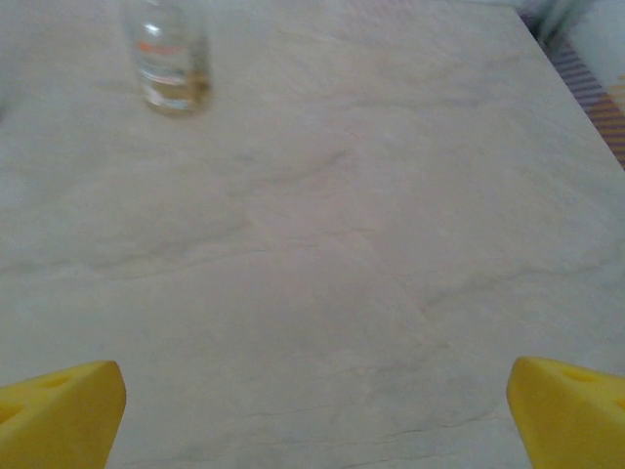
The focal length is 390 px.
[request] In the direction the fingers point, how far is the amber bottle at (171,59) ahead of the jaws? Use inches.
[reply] 7.8 inches
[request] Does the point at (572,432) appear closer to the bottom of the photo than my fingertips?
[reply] Yes
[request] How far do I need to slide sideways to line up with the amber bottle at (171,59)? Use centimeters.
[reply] Left by 8.9 centimeters
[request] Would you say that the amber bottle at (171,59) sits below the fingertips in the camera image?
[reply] No
